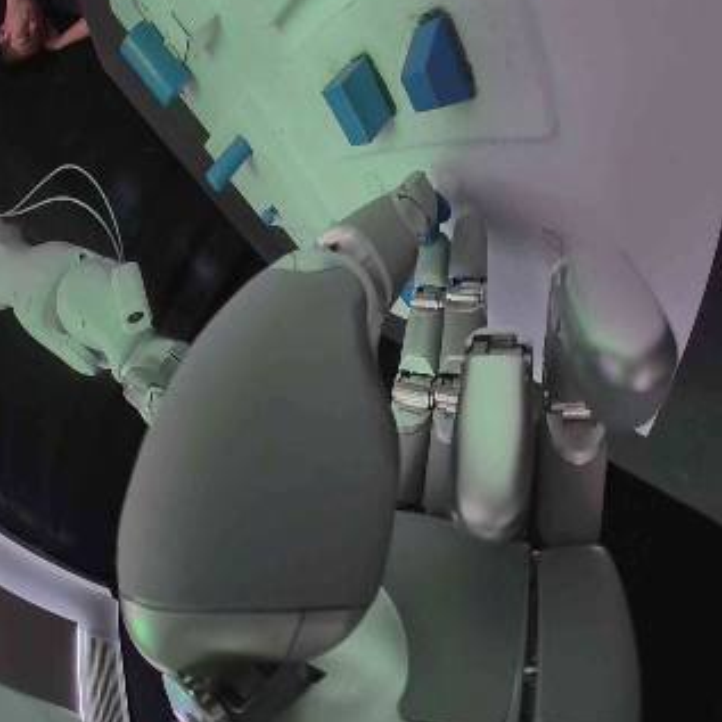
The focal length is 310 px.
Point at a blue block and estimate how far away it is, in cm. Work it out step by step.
Pixel: (358, 99)
Endpoints: (343, 70), (375, 133)
Size in pixels = √((375 - 343)² + (133 - 70)²) = 71 px
Real size ≈ 2.2 cm
Distance from the camera = focal length × real size / size in pixels = 310 × 2.2 / 71 = 9.6 cm
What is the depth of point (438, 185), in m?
0.133
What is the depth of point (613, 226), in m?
0.084
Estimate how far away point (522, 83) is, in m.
0.071
